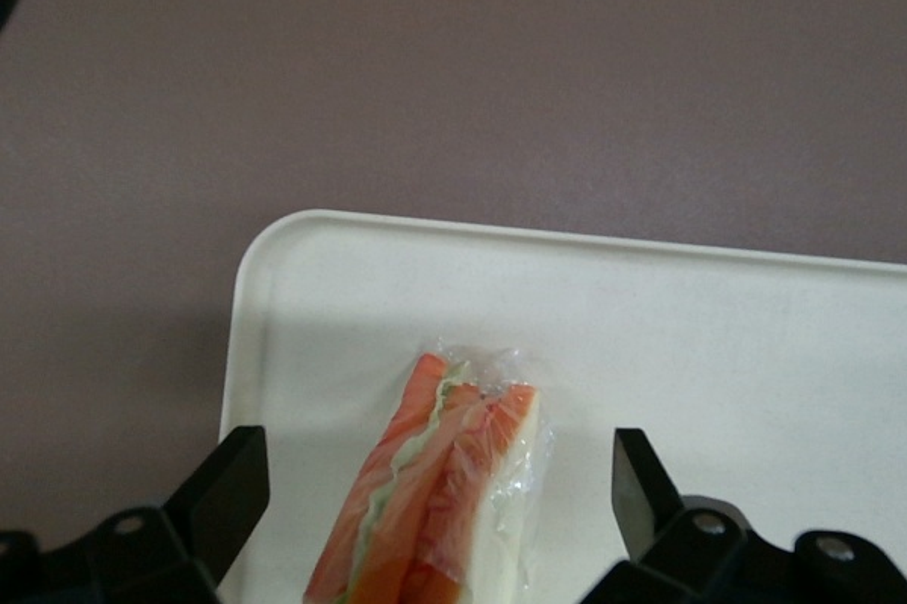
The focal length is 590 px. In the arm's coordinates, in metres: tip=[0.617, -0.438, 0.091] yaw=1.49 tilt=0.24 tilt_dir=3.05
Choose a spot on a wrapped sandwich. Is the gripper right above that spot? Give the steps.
Wrapped sandwich: pixel (447, 491)
Going straight down, the gripper lands at: (455, 402)
Offset right in the image ≈ -0.001 m
Offset up in the image ≈ -0.020 m
Image right, in the arm's axes = (cos(yaw), sin(yaw)) = (cos(1.49), sin(1.49)) = (0.081, 0.997)
Image up, in the arm's axes = (-sin(yaw), cos(yaw)) = (-0.997, 0.081)
Move = offset right × image right + offset up × image up = -0.001 × (0.081, 0.997) + (-0.020) × (-0.997, 0.081) = (0.020, -0.003) m
Target = tip + move = (0.617, -0.438) + (0.020, -0.003) = (0.637, -0.441) m
Length of the move = √(0.020² + (-0.003)²) = 0.02022 m
Lined up (within 0.02 m)? 0.02022 ≥ 0.02, so no
